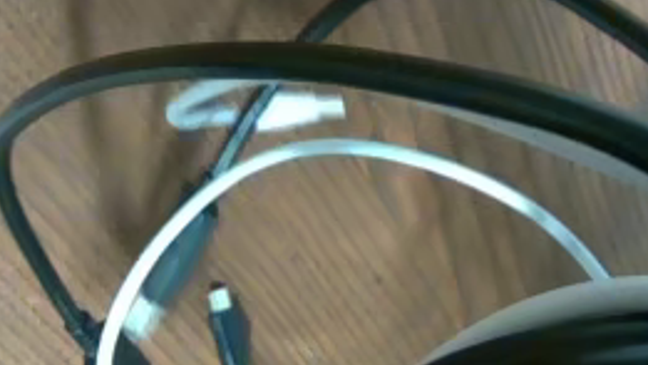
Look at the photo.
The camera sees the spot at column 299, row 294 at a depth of 0.273 metres.
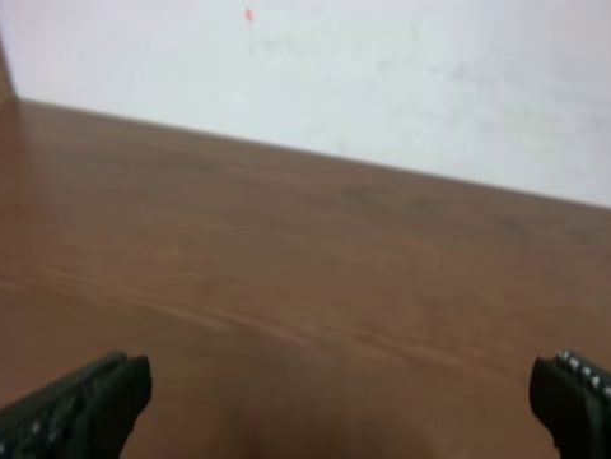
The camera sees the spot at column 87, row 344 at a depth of 0.296 metres.
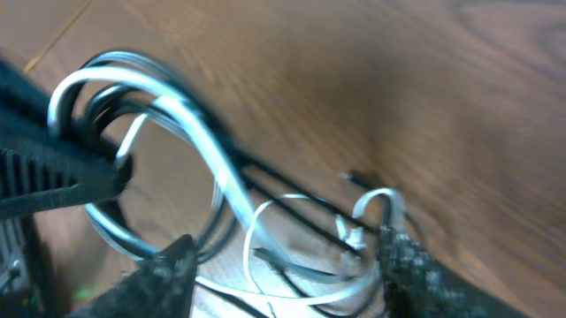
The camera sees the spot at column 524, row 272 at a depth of 0.225 metres.
